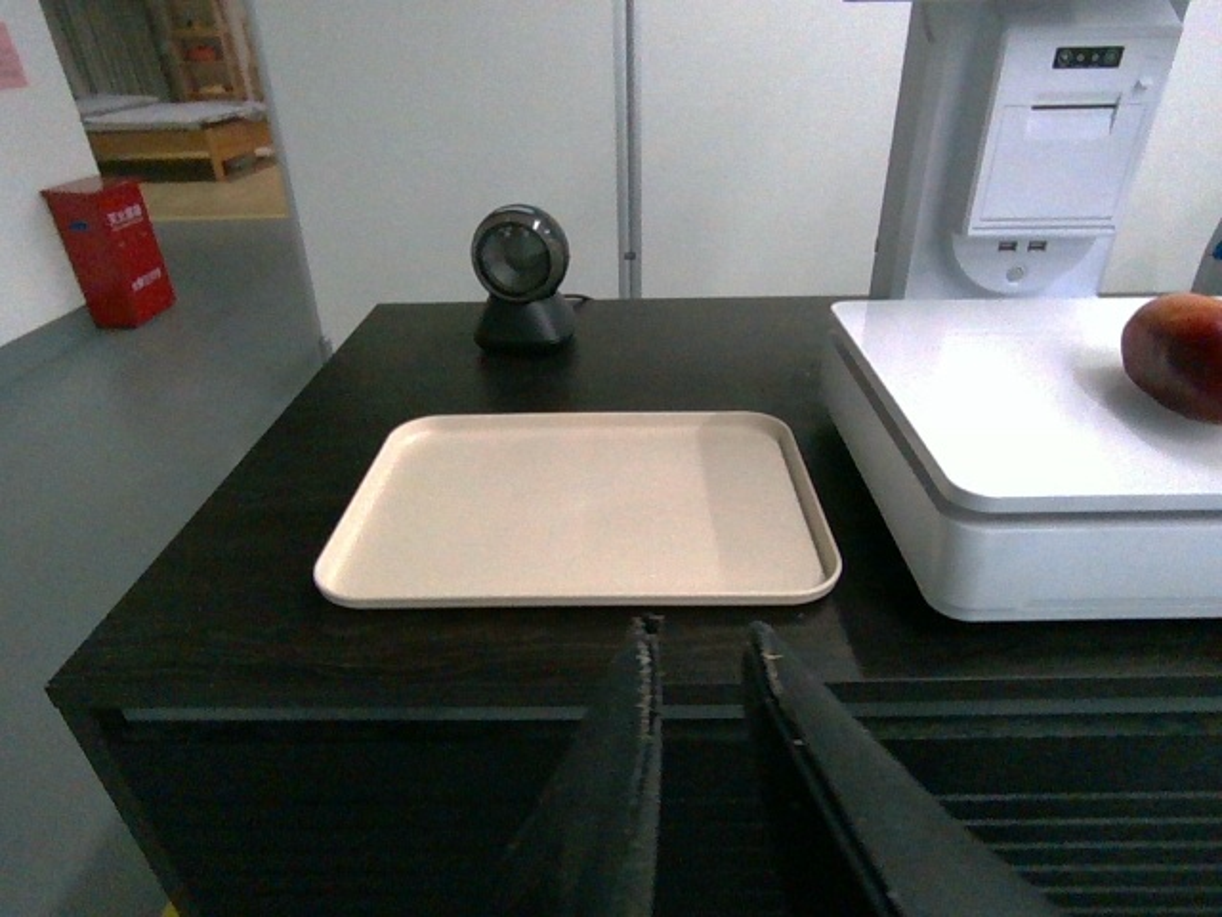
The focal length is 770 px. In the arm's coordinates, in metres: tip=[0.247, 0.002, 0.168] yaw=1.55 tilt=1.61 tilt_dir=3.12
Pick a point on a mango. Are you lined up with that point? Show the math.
Mango: pixel (1179, 352)
Where the gripper would land if it went straight down: below the image
Offset right in the image ≈ 0.279 m
Offset up in the image ≈ 0.304 m
Image right, in the arm's axes = (cos(yaw), sin(yaw)) = (cos(1.55), sin(1.55)) = (0.021, 1.000)
Image up, in the arm's axes = (-sin(yaw), cos(yaw)) = (-1.000, 0.021)
Move = offset right × image right + offset up × image up = 0.279 × (0.021, 1.000) + 0.304 × (-1.000, 0.021) = (-0.298, 0.285) m
Target = tip + move = (0.247, 0.002) + (-0.298, 0.285) = (-0.051, 0.287) m
Length of the move = √((-0.298)² + 0.285²) = 0.412 m
Lined up (within 0.02 m)? 0.412 ≥ 0.02, so no
